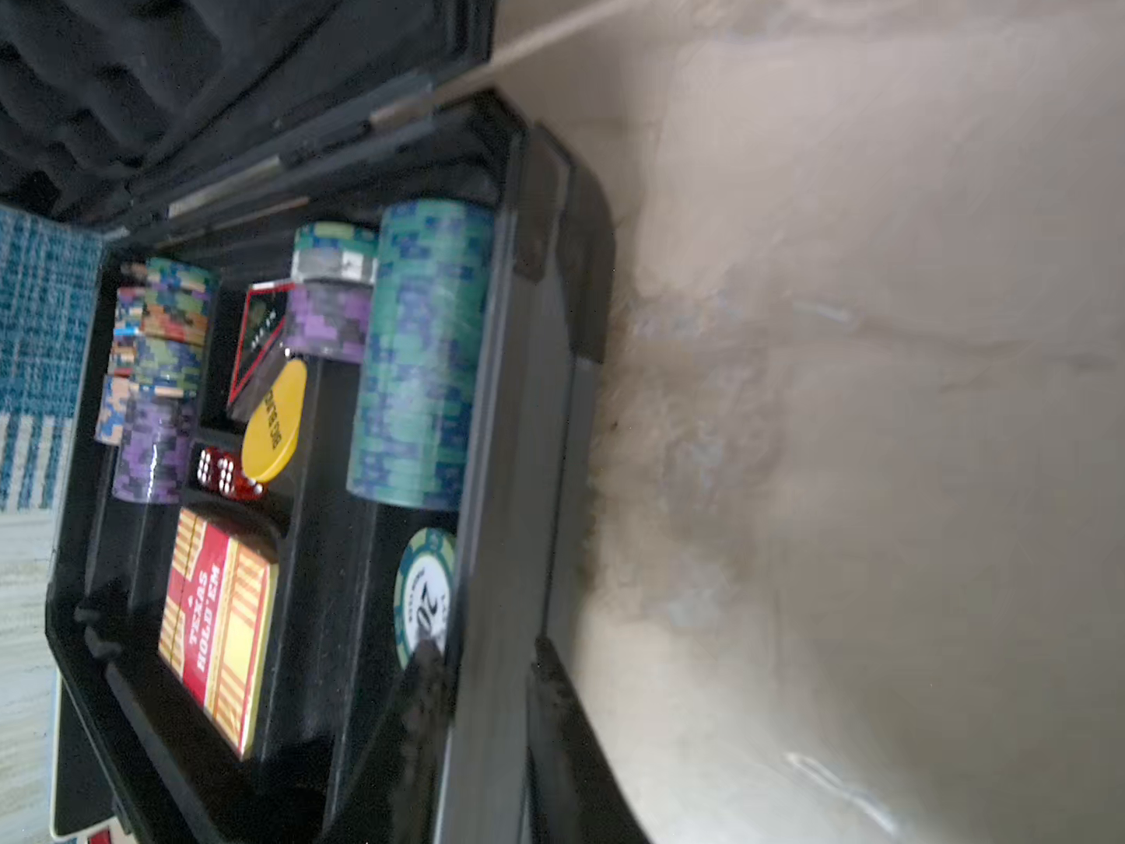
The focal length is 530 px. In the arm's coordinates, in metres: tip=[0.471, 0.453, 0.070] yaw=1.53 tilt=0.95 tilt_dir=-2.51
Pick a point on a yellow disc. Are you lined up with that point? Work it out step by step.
Yellow disc: at (273, 427)
Spot straight below the gripper: (619, 633)
Offset right in the picture ≈ -0.144 m
Offset up in the picture ≈ 0.058 m
Picture right, in the arm's axes = (cos(yaw), sin(yaw)) = (cos(1.53), sin(1.53)) = (0.041, 0.999)
Picture up, in the arm's axes = (-sin(yaw), cos(yaw)) = (-0.999, 0.041)
Move = offset right · picture right + offset up · picture up = -0.144 · (0.041, 0.999) + 0.058 · (-0.999, 0.041) = (-0.064, -0.141) m
New position = tip + move = (0.471, 0.453) + (-0.064, -0.141) = (0.407, 0.312) m
Distance to move = √((-0.064)² + (-0.141)²) = 0.155 m
Lined up (within 0.02 m)? 0.155 ≥ 0.02, so no
